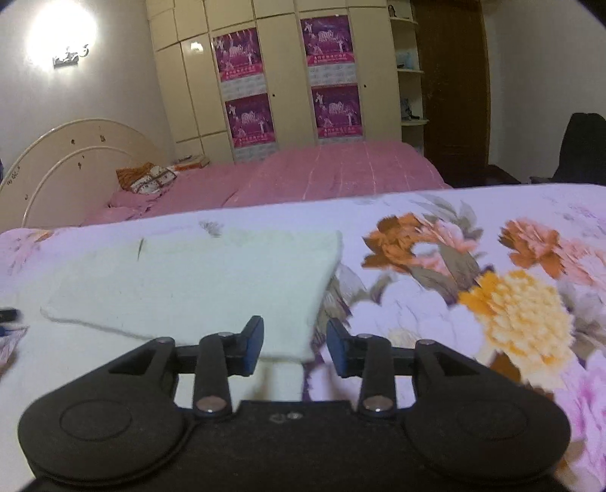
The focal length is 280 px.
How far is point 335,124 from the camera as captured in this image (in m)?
2.33

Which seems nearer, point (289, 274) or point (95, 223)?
point (289, 274)

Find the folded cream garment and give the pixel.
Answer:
[212, 280]

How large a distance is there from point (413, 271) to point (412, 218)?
10.7 cm

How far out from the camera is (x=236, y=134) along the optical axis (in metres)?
2.45

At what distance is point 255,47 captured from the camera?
6.348 ft

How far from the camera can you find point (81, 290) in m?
0.27

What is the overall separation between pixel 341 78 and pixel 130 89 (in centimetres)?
184.1

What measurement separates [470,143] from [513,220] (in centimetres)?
318.3

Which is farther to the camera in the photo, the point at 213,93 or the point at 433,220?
the point at 213,93

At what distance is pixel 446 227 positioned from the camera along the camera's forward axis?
304 mm

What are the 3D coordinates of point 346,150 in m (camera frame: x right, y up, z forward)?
(0.314, 0.703, 1.708)

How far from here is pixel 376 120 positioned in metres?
2.27

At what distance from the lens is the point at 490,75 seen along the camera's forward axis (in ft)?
6.83

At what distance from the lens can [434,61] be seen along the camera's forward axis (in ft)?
7.09

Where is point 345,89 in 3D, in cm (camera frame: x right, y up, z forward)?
(42.2, 150.3, 212.8)

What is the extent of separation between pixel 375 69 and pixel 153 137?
2087 millimetres

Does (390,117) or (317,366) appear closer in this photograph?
(317,366)
